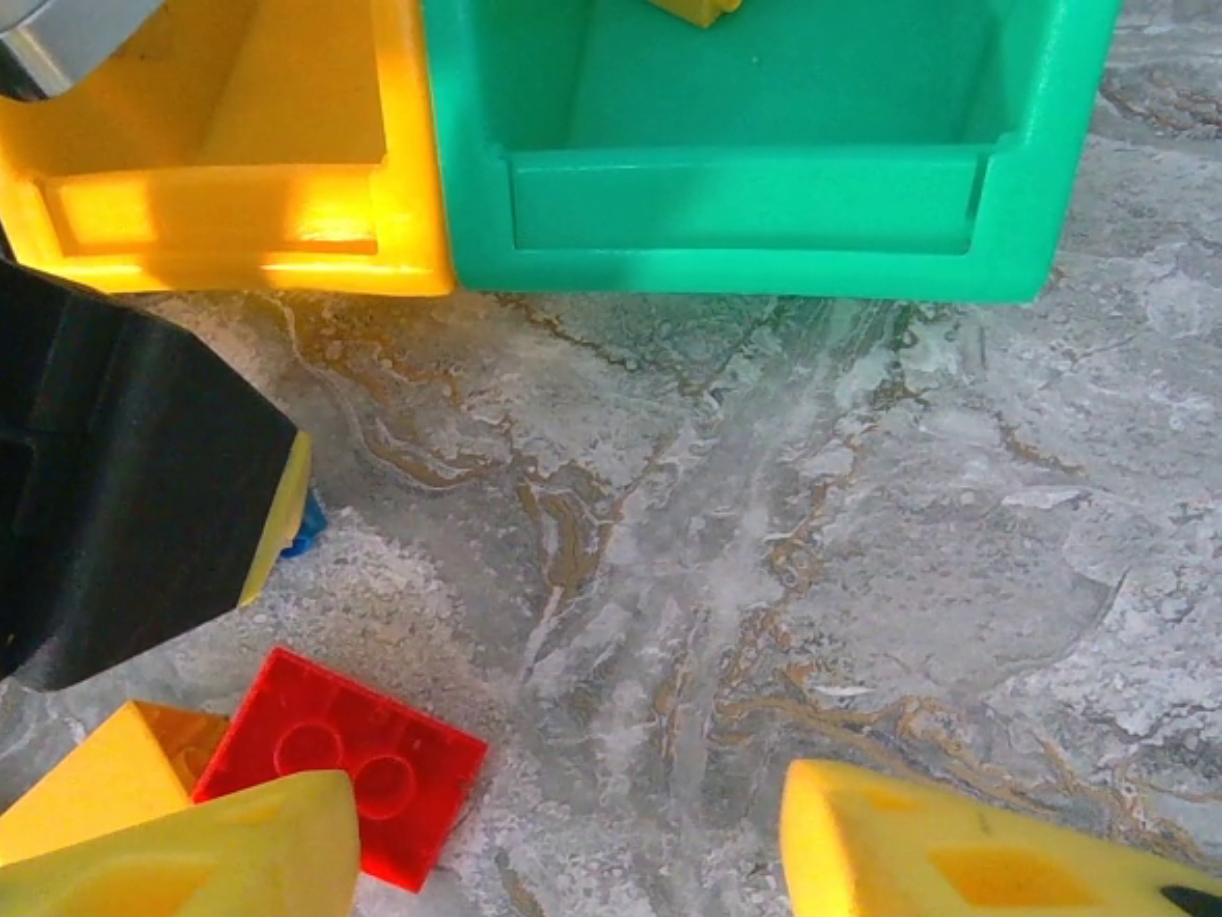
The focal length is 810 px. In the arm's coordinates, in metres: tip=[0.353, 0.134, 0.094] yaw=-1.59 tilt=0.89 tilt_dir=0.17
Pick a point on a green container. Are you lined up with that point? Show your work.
Green container: at (644, 202)
Spot straight below the gripper: (655, 828)
Error right in the picture ≈ 0.011 m
Error up in the picture ≈ 0.116 m
Picture right, in the arm's axes = (cos(yaw), sin(yaw)) = (cos(-1.59), sin(-1.59)) = (-0.019, -1.000)
Picture up, in the arm's axes = (-sin(yaw), cos(yaw)) = (1.000, -0.019)
Move = error right × picture right + error up × picture up = 0.011 × (-0.019, -1.000) + 0.116 × (1.000, -0.019) = (0.116, -0.013) m
Target = tip + move = (0.353, 0.134) + (0.116, -0.013) = (0.469, 0.121) m
Length of the move = √(0.116² + (-0.013)²) = 0.117 m
Lined up (within 0.02 m)? 0.117 ≥ 0.02, so no
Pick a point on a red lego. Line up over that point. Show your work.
Red lego: at (306, 716)
Spot straight below the gripper: (655, 828)
Error right in the picture ≈ -0.064 m
Error up in the picture ≈ 0.021 m
Picture right, in the arm's axes = (cos(yaw), sin(yaw)) = (cos(-1.59), sin(-1.59)) = (-0.019, -1.000)
Picture up, in the arm's axes = (-sin(yaw), cos(yaw)) = (1.000, -0.019)
Move = error right × picture right + error up × picture up = -0.064 × (-0.019, -1.000) + 0.021 × (1.000, -0.019) = (0.022, 0.064) m
Target = tip + move = (0.353, 0.134) + (0.022, 0.064) = (0.375, 0.198) m
Length of the move = √(0.022² + 0.064²) = 0.068 m
Lined up before the move (within 0.02 m)? 0.068 ≥ 0.02, so no
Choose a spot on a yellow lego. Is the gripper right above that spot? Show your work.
Yellow lego: at (131, 776)
Spot straight below the gripper: (655, 828)
Error right in the picture ≈ -0.096 m
Error up in the picture ≈ 0.009 m
Picture right, in the arm's axes = (cos(yaw), sin(yaw)) = (cos(-1.59), sin(-1.59)) = (-0.019, -1.000)
Picture up, in the arm's axes = (-sin(yaw), cos(yaw)) = (1.000, -0.019)
Move = error right × picture right + error up × picture up = -0.096 × (-0.019, -1.000) + 0.009 × (1.000, -0.019) = (0.011, 0.096) m
Target = tip + move = (0.353, 0.134) + (0.011, 0.096) = (0.364, 0.230) m
Length of the move = √(0.011² + 0.096²) = 0.097 m
Lined up (within 0.02 m)? 0.097 ≥ 0.02, so no
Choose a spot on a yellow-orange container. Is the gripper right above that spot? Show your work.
Yellow-orange container: at (247, 146)
Spot straight below the gripper: (655, 828)
Error right in the picture ≈ -0.113 m
Error up in the picture ≈ 0.198 m
Picture right, in the arm's axes = (cos(yaw), sin(yaw)) = (cos(-1.59), sin(-1.59)) = (-0.019, -1.000)
Picture up, in the arm's axes = (-sin(yaw), cos(yaw)) = (1.000, -0.019)
Move = error right × picture right + error up × picture up = -0.113 × (-0.019, -1.000) + 0.198 × (1.000, -0.019) = (0.200, 0.109) m
Target = tip + move = (0.353, 0.134) + (0.200, 0.109) = (0.553, 0.243) m
Length of the move = √(0.200² + 0.109²) = 0.228 m
Lined up (within 0.02 m)? 0.228 ≥ 0.02, so no
